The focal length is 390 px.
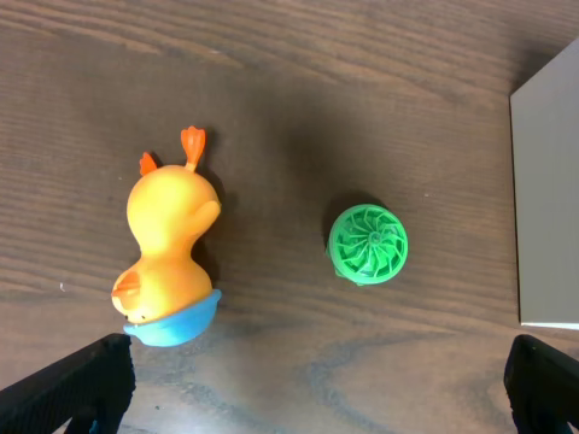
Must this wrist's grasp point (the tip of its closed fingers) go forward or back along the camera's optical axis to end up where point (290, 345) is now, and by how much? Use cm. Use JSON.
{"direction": "forward", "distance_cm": 15.8}

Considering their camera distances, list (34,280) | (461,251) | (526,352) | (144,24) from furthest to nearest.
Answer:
1. (144,24)
2. (461,251)
3. (34,280)
4. (526,352)

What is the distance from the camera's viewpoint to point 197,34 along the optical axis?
302mm

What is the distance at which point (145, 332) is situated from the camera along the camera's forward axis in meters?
0.208

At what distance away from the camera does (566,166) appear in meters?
0.245

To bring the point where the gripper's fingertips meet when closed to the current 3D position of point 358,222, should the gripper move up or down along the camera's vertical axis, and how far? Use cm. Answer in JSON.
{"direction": "up", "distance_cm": 3.0}

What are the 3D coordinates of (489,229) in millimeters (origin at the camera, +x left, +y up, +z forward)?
(-150, -10, 285)

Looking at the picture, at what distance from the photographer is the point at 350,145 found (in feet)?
0.955

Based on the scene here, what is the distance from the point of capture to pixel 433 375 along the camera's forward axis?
0.256 m

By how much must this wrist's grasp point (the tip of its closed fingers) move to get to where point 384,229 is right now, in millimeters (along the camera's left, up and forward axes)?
(-55, 26, 152)

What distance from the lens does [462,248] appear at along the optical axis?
10.99 inches

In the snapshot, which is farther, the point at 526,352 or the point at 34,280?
the point at 34,280

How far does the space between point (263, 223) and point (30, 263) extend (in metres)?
0.147

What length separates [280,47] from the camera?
306mm

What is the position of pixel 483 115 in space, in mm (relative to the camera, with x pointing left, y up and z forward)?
(-158, 83, 308)

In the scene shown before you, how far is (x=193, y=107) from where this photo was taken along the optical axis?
28.7cm

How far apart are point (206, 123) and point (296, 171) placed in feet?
0.239

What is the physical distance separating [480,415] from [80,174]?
312 millimetres

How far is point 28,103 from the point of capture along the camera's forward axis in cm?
27.8

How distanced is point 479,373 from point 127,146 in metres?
0.287

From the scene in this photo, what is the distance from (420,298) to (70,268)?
0.230 metres

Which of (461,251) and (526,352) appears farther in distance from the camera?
(461,251)

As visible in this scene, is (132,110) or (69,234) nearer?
(69,234)

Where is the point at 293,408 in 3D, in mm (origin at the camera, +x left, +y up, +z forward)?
(-3, -120, 244)

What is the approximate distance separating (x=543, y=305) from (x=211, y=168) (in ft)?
0.800

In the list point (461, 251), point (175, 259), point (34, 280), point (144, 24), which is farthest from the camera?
point (144, 24)

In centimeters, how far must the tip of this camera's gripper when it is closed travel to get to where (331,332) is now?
16.9
